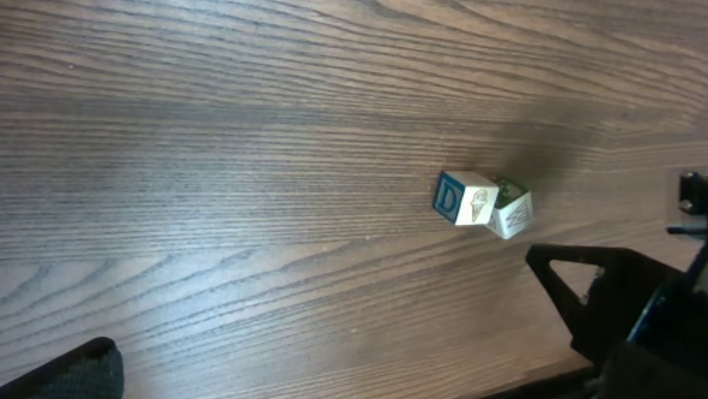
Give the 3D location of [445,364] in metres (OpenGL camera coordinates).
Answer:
(0.087, -0.155, -0.431)

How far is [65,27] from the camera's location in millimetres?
203

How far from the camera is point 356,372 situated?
0.383 metres

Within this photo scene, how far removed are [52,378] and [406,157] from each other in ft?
0.852

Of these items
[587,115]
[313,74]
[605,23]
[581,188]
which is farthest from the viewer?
[581,188]

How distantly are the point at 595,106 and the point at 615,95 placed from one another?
0.022 m

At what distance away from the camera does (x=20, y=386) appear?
2.77 inches

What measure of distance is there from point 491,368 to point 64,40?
448 millimetres

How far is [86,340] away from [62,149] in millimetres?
118

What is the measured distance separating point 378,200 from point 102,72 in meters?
0.179

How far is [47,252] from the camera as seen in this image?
240 mm

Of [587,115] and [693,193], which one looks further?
[587,115]

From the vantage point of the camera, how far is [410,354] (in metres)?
0.403

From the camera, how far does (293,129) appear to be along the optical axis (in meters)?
0.270

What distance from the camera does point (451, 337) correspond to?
1.370ft

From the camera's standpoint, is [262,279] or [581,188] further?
[581,188]

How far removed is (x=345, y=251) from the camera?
324 mm

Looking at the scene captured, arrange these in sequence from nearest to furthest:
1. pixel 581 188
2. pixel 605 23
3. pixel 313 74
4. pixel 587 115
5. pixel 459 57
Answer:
pixel 313 74, pixel 459 57, pixel 605 23, pixel 587 115, pixel 581 188

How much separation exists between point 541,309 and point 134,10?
0.431m

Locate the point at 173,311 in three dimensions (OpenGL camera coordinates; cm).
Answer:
(-11.3, -7.0, -28.6)

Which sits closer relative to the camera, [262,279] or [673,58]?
[262,279]

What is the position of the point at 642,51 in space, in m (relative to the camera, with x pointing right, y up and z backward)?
(0.232, 0.119, -0.367)

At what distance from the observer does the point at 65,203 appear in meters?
0.234
